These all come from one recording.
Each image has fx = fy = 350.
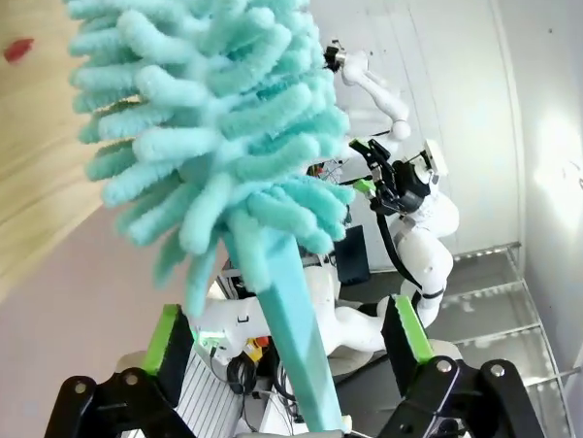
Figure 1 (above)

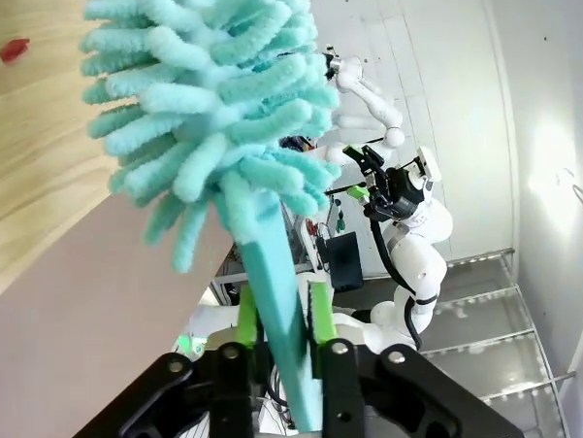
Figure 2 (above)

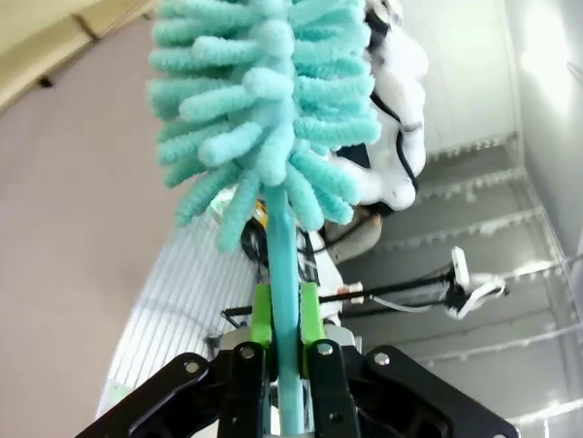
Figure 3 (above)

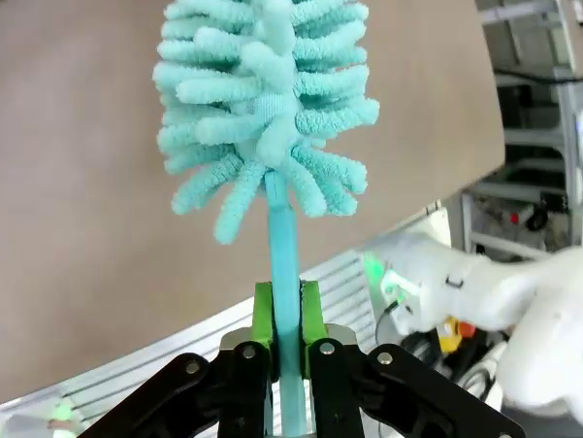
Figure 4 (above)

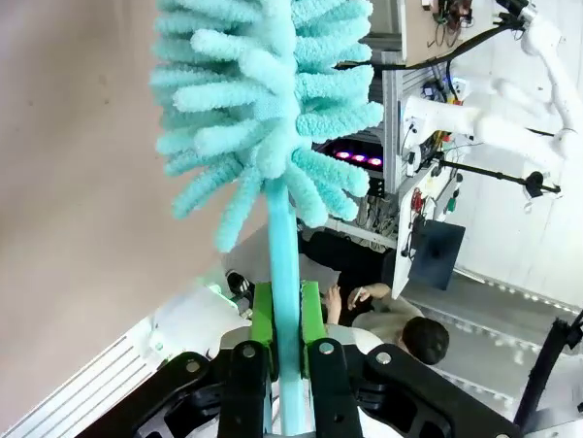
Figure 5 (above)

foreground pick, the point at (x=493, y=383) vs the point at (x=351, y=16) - The point at (x=351, y=16).
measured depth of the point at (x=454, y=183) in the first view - 3.39 meters.
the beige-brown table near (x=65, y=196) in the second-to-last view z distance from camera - 0.30 meters.
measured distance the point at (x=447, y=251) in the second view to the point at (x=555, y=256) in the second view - 1.49 meters.
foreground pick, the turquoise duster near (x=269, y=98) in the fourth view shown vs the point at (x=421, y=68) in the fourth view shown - The turquoise duster near (x=269, y=98) in the fourth view shown.
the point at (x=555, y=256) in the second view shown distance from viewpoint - 2.40 meters.
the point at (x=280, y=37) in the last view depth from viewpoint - 0.10 meters.
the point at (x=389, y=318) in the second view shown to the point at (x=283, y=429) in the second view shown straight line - 0.56 meters.
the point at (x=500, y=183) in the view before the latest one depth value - 1.59 meters.
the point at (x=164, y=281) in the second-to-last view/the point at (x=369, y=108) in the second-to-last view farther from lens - The point at (x=164, y=281) in the second-to-last view.
